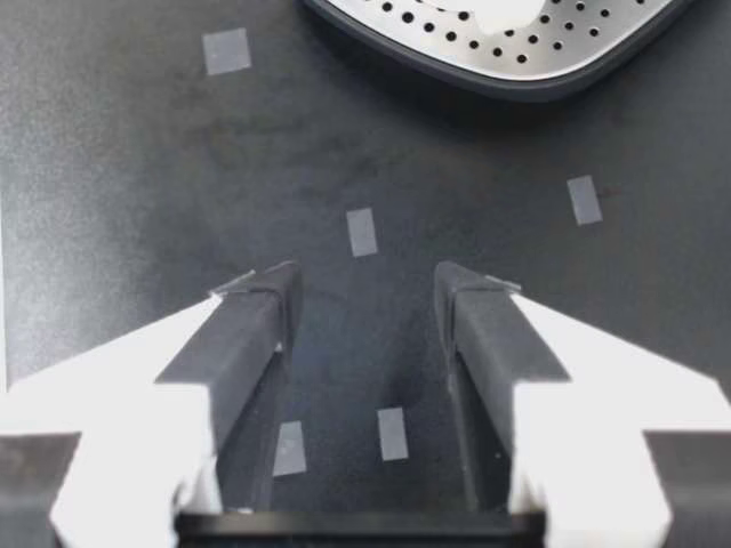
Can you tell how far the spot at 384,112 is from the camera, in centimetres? Measured from the camera, the spot at 384,112 is 30 centimetres away.
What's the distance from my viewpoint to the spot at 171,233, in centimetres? The spot at 171,233 appears at a camera distance of 30 centimetres.
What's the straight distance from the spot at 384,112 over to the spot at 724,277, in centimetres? Measured point to point, the spot at 384,112 and the spot at 724,277 are 15 centimetres apart.
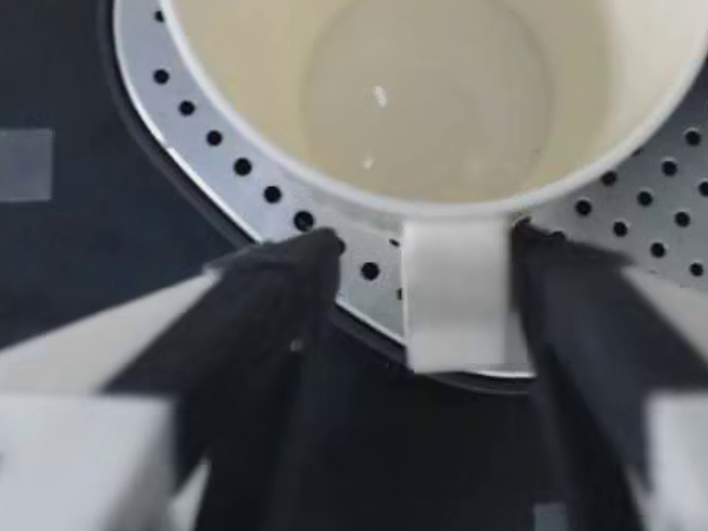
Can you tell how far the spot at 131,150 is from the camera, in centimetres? Measured from the camera, the spot at 131,150 is 26 centimetres away.
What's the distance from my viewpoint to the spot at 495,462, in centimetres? The spot at 495,462 appears at a camera distance of 24 centimetres.
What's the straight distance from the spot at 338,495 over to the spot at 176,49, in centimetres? Measured point to point, the spot at 338,495 and the spot at 176,49 are 11 centimetres apart.
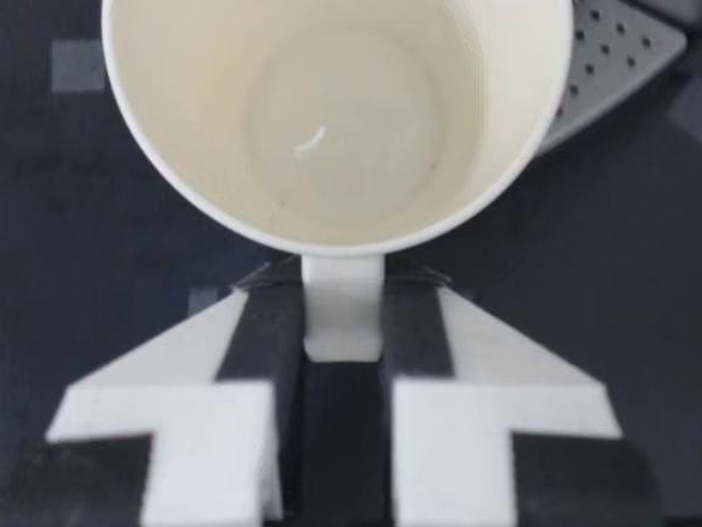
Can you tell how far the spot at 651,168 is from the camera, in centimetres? Measured from the camera, the spot at 651,168 is 28 centimetres away.
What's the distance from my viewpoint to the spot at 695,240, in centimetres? The spot at 695,240 appears at a camera distance of 27 centimetres.
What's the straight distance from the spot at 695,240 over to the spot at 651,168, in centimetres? Measured point to point, the spot at 695,240 and the spot at 651,168 are 3 centimetres apart.
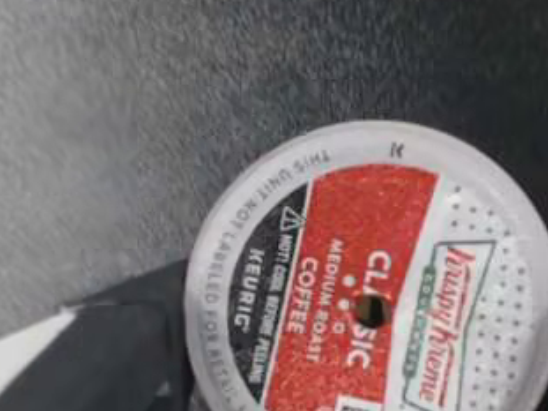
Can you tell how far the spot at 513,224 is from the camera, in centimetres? Measured from the camera, the spot at 513,224 is 11 centimetres away.
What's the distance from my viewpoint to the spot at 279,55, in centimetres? The spot at 279,55 appears at a camera distance of 19 centimetres.
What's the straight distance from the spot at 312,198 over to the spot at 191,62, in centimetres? Measured point to point, the spot at 312,198 and the spot at 191,62 are 9 centimetres apart.
